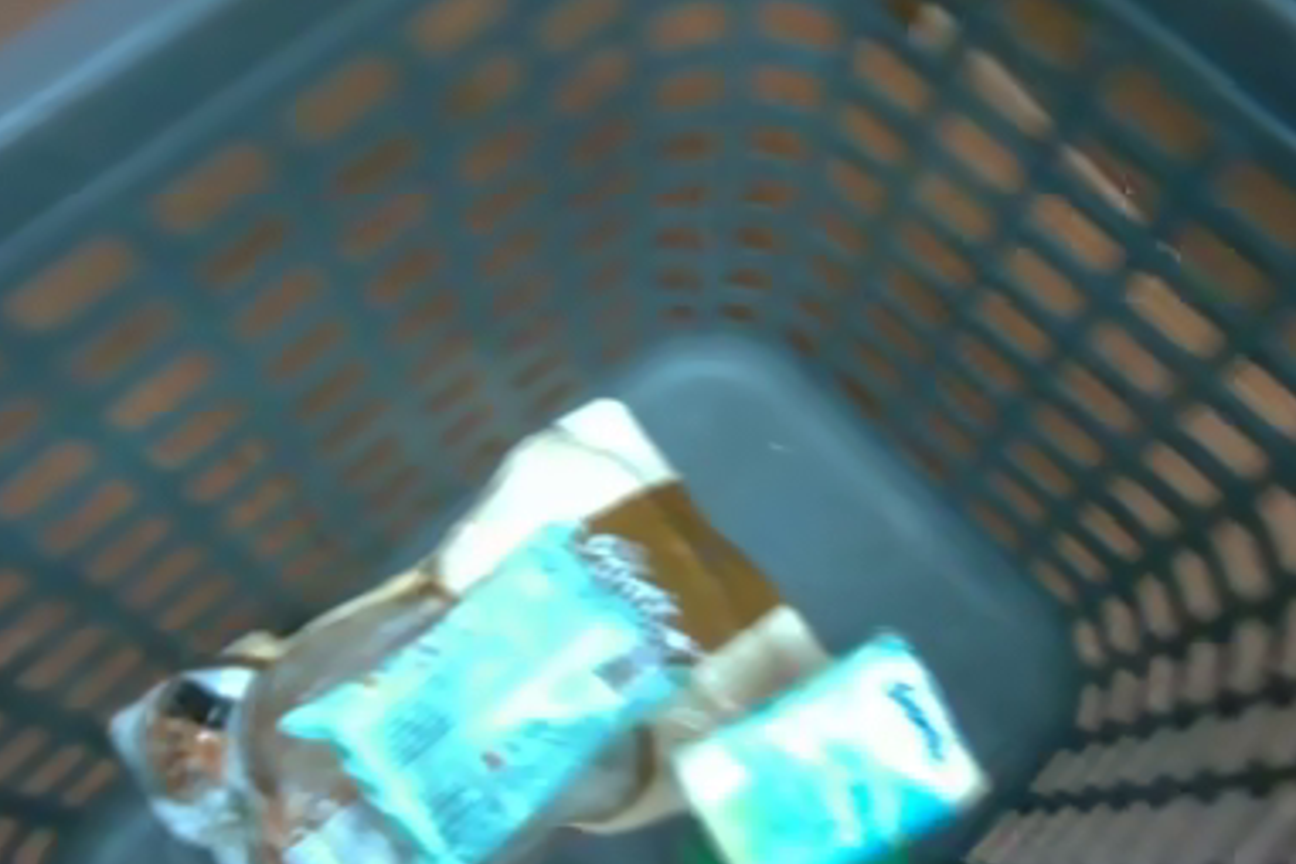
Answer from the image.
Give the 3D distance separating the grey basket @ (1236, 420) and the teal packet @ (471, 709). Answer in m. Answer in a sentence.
The actual distance between the grey basket @ (1236, 420) and the teal packet @ (471, 709) is close to 0.246m.
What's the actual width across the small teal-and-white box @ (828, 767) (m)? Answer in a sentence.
The real width of the small teal-and-white box @ (828, 767) is roughly 0.053m.
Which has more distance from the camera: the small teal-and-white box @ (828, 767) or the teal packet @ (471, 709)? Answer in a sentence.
Comparing how far the teal packet @ (471, 709) and the small teal-and-white box @ (828, 767) are from the camera, the farther is the teal packet.
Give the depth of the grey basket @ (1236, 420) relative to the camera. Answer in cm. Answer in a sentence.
Measured from the camera, the grey basket @ (1236, 420) is 30.1cm away.
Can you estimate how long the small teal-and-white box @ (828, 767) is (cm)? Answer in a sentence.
At full length, the small teal-and-white box @ (828, 767) measures close to 7.8cm.
